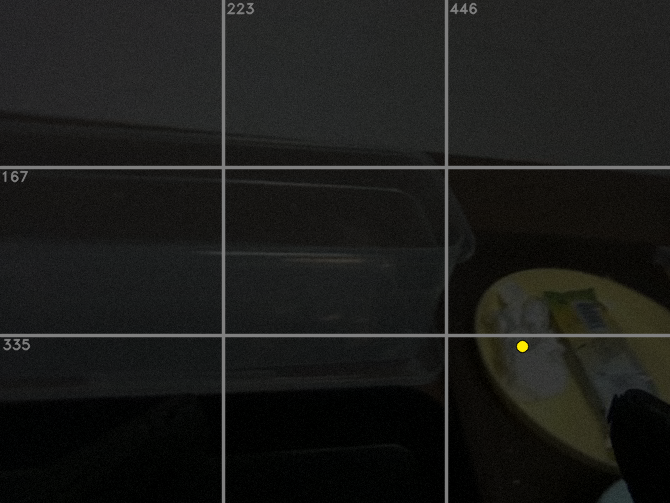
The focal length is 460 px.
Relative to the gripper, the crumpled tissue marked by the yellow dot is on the right.
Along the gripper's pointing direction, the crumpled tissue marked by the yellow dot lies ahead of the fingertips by 0.176 metres.
